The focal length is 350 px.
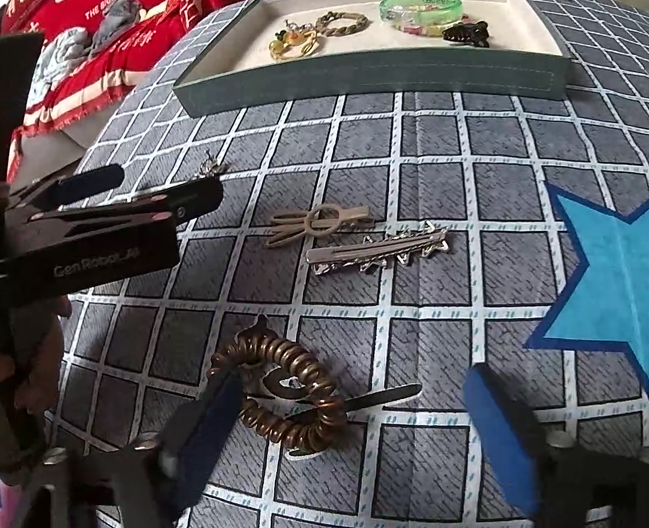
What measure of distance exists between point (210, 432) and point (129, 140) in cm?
31.7

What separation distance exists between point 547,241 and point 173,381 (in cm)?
18.9

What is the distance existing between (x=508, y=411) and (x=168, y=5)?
1317 mm

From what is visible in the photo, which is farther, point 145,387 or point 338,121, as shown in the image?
point 338,121

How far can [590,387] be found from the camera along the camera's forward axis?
0.10 meters

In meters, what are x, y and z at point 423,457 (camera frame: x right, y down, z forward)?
(0.035, 0.071, 0.111)

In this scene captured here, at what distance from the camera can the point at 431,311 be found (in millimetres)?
138

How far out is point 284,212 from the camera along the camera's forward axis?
0.18 m

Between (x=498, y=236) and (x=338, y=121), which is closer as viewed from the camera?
(x=498, y=236)

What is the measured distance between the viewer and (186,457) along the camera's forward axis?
6.9cm

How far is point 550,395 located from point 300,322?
109 millimetres

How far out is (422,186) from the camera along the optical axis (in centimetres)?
17.0

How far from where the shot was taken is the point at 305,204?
0.18m

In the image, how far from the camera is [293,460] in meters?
0.12

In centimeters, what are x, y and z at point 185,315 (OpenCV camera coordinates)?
(-7.2, 2.6, 17.0)

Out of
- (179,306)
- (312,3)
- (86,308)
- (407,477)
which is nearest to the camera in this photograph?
(407,477)

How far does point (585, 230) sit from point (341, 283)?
0.12 metres

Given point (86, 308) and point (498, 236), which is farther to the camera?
point (86, 308)

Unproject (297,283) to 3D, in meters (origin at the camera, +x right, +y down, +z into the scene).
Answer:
(-0.012, 0.009, 0.161)

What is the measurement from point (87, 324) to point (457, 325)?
21.8 centimetres

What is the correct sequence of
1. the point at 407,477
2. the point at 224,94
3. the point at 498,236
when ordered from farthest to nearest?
the point at 224,94 → the point at 498,236 → the point at 407,477

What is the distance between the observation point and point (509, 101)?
18.8cm

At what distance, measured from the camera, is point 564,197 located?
0.15 m
